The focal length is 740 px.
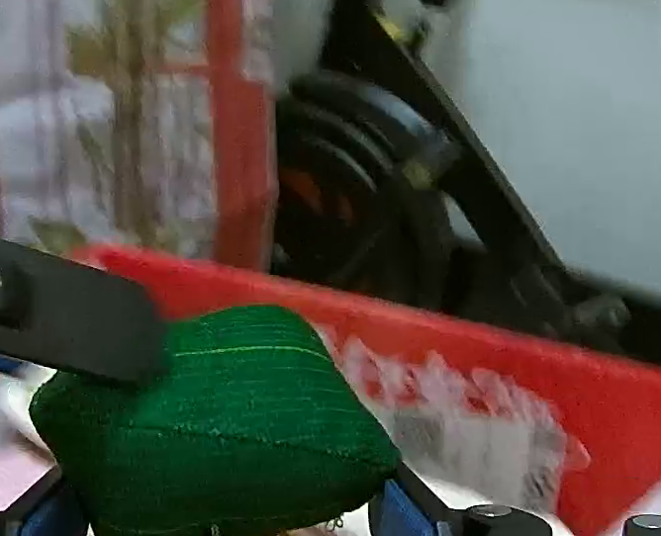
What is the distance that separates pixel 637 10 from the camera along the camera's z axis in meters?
0.991

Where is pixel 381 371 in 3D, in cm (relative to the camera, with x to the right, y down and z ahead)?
(2.2, 4.4, 31.7)

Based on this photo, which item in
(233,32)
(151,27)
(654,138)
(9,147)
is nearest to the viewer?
(9,147)

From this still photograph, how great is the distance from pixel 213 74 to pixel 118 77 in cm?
14.0

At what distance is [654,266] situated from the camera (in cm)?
108.8

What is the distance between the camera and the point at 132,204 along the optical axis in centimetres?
83.6

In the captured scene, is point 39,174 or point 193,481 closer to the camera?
point 193,481

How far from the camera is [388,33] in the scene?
94.2cm

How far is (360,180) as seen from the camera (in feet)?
3.329

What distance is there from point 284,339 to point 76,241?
0.717m

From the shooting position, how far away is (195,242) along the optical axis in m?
0.929

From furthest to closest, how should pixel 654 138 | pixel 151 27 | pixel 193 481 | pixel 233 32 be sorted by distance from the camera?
pixel 654 138, pixel 233 32, pixel 151 27, pixel 193 481

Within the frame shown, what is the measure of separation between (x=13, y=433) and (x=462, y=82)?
105.1cm

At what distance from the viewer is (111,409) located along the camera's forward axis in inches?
4.48

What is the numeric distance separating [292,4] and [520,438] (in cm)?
89.2

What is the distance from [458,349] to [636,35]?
35.49 inches

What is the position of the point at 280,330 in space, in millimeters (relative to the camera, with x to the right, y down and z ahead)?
(-9, 11, 130)

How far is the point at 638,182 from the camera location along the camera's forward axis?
1.069m

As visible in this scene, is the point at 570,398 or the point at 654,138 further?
the point at 654,138

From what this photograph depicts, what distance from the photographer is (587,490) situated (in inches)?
11.81

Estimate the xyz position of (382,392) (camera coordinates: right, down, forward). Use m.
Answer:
(0.023, 0.054, 0.319)

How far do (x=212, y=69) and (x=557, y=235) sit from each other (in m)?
0.624

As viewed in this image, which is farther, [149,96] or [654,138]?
[654,138]
